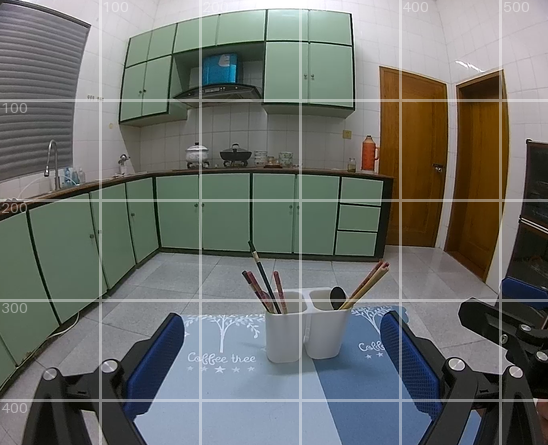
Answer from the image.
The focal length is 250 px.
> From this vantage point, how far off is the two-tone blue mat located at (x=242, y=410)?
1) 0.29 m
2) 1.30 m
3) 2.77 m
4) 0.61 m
1)
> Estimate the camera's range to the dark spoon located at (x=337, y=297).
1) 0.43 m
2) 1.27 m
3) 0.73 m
1)
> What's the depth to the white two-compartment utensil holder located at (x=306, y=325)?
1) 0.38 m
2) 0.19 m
1)
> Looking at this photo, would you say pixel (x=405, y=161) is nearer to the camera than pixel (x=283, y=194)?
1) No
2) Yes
1)
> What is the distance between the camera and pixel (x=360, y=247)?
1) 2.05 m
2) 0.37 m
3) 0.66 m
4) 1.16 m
1)
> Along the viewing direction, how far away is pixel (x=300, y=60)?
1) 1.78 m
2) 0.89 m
1)
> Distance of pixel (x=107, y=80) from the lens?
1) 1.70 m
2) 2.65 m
1)
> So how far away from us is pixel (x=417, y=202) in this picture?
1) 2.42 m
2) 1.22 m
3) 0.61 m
1)
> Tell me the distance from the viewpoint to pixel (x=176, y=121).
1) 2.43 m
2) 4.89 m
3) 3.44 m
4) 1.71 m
1)
